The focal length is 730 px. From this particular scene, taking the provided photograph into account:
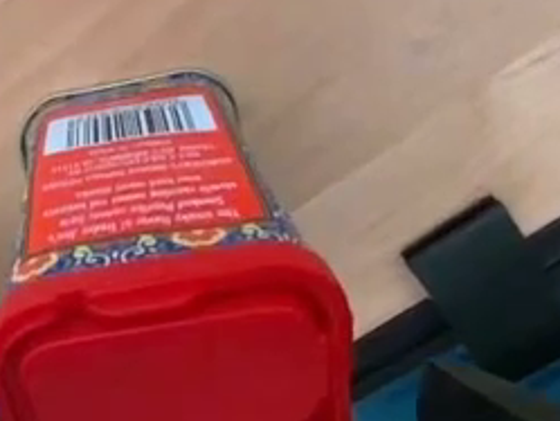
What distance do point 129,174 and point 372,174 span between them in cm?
8.0

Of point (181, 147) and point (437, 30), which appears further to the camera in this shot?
point (437, 30)

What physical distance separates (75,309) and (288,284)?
0.088 feet

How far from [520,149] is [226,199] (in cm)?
10.2

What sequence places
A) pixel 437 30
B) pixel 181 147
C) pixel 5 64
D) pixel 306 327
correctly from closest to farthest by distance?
pixel 306 327
pixel 181 147
pixel 5 64
pixel 437 30

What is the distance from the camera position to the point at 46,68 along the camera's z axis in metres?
0.148

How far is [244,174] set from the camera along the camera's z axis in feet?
0.368

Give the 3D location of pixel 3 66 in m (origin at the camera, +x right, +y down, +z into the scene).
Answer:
(-0.057, -0.030, 0.146)

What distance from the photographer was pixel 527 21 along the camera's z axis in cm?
17.1

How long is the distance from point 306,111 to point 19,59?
0.063 m

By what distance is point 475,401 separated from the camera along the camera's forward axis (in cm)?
9.7

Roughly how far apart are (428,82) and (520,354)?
8.0 cm

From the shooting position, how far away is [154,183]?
0.360 ft

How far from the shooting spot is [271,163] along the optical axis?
171 mm

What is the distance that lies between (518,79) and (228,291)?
0.110 m

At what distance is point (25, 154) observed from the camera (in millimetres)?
155

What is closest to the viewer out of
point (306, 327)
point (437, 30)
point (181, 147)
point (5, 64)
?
point (306, 327)

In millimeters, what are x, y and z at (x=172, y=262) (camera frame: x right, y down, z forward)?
(-14, 7, 92)

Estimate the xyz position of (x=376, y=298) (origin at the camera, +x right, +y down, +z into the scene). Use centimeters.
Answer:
(2.4, 2.3, 19.6)

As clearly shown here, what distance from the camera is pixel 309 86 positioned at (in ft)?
0.542

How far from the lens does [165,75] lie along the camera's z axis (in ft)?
0.510

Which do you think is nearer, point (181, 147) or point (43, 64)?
point (181, 147)

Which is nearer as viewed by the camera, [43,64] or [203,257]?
[203,257]
